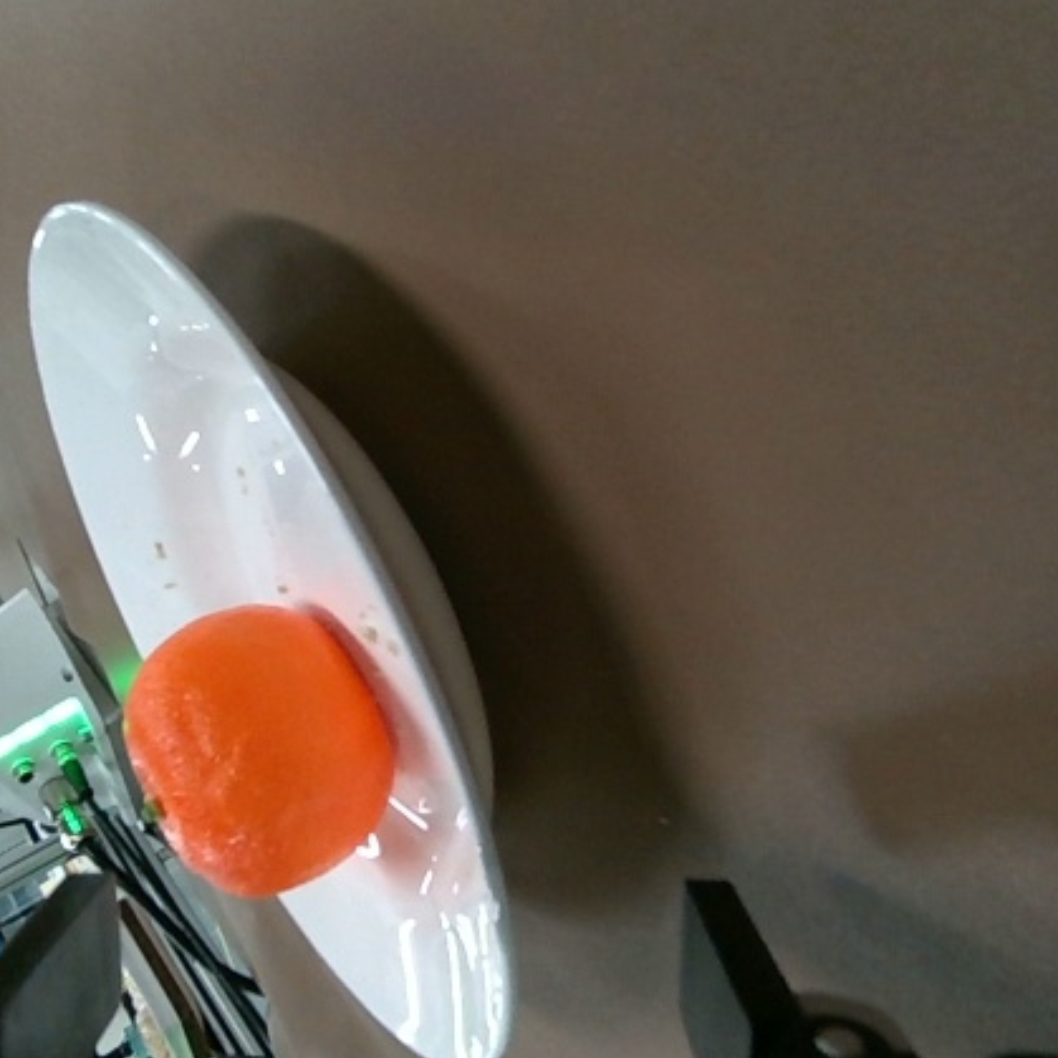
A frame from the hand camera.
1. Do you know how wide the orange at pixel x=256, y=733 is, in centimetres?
Approximately 5.8 centimetres
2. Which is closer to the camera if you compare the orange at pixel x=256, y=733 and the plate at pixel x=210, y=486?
The orange
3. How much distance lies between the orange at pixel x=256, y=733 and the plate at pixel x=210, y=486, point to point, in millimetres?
Approximately 86 millimetres
